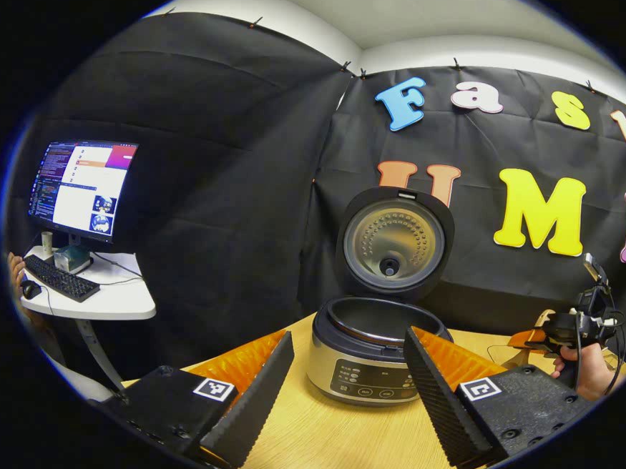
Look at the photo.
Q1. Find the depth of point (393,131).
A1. 840 mm

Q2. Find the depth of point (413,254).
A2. 406 mm

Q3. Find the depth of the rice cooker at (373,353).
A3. 221 mm

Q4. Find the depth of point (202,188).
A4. 719 mm

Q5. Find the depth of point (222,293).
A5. 790 mm

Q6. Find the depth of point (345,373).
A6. 224 mm

